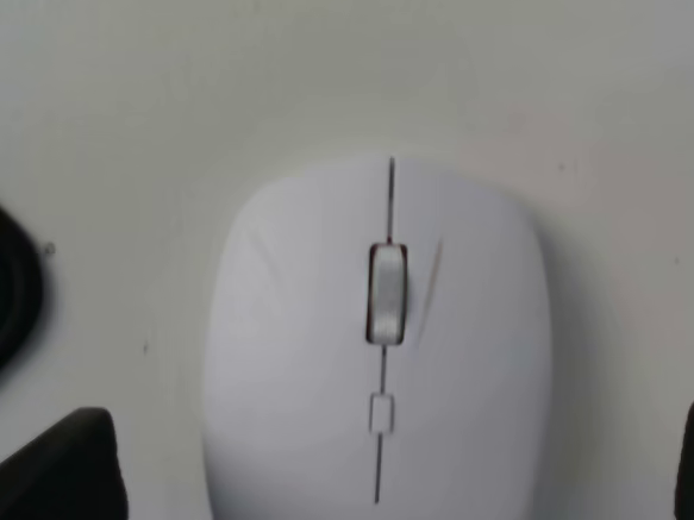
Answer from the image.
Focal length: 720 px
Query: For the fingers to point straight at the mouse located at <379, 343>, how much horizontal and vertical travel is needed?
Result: 0.003 m to the left, 0.014 m up.
